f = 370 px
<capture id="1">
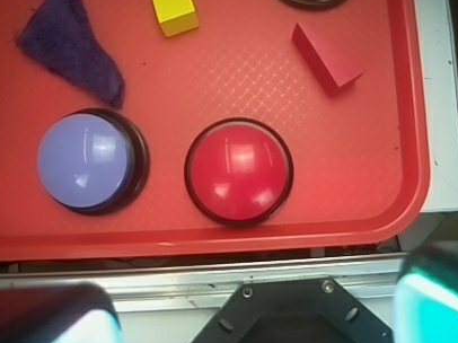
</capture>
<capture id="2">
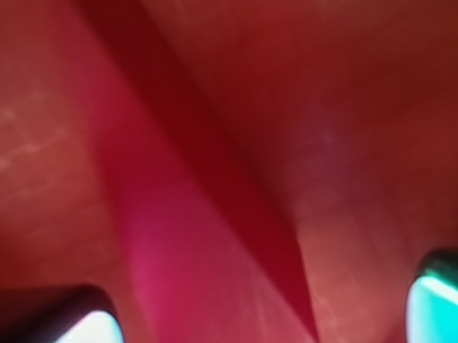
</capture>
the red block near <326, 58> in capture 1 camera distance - 29.0cm
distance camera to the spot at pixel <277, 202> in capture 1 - 29.4cm
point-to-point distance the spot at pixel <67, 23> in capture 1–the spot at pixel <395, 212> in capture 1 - 32.0cm
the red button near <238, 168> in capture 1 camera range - 27.9cm
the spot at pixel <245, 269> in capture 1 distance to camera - 30.0cm
